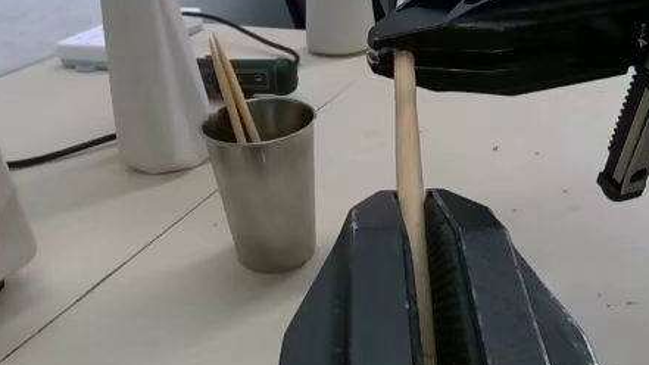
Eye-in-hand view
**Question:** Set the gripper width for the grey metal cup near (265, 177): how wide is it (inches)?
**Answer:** About 2.1in

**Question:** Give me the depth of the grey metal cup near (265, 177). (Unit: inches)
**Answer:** About 12.4in

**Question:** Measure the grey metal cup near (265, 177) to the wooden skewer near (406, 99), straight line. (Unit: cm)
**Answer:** About 19.7cm

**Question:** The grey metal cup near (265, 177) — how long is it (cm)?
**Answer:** About 10.2cm

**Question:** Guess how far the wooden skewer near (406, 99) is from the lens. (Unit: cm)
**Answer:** About 12.8cm

